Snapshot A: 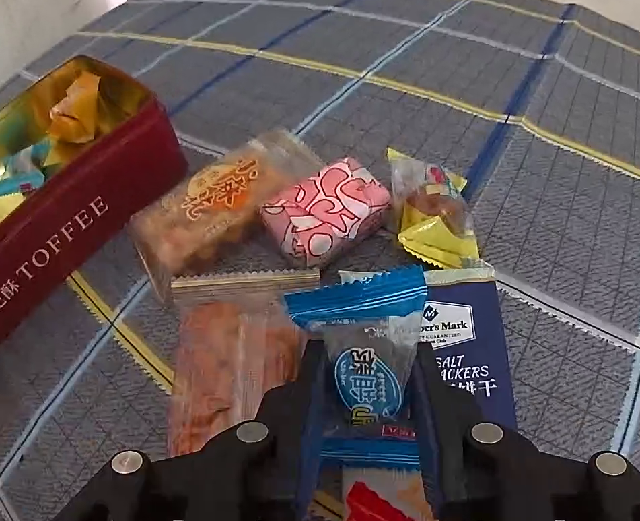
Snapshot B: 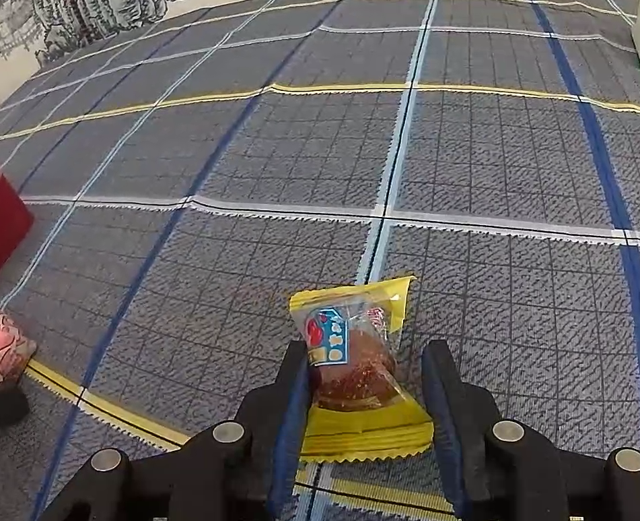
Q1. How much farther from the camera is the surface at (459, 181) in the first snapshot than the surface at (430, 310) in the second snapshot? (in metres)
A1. 0.039 meters

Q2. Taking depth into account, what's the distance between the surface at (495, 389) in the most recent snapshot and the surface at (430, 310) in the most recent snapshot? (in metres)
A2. 0.037 meters

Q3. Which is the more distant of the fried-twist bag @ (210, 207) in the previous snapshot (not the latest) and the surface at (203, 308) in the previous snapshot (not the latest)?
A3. The fried-twist bag @ (210, 207) in the previous snapshot (not the latest)

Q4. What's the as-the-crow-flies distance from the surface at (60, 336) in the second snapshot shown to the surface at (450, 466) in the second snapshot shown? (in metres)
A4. 0.182 meters

